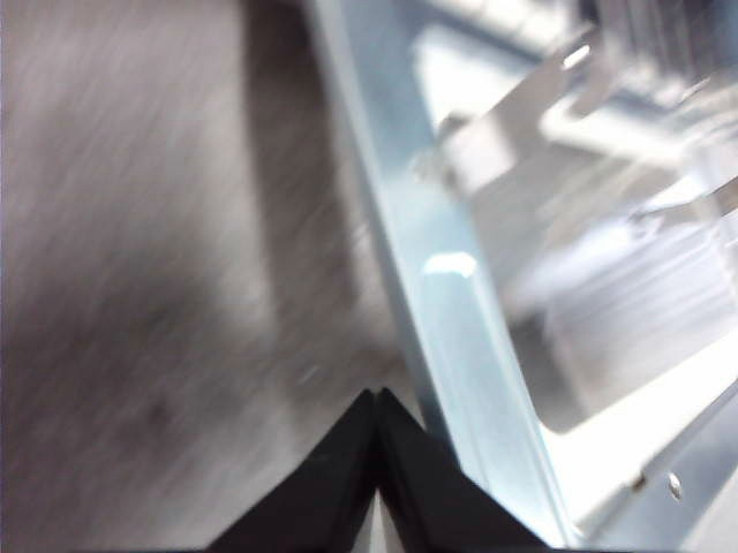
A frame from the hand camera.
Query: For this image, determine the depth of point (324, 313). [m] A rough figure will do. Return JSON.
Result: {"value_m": 0.17}
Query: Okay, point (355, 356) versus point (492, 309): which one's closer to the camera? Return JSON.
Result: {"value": "point (492, 309)"}
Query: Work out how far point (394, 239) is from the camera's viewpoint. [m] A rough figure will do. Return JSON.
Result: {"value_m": 0.13}
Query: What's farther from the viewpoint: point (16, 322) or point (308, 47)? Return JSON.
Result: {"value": "point (308, 47)"}
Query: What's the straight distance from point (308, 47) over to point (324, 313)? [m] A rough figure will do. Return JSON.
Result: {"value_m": 0.09}
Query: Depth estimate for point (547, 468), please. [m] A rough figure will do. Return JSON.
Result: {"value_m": 0.15}
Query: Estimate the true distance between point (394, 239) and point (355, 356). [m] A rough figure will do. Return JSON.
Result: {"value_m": 0.06}
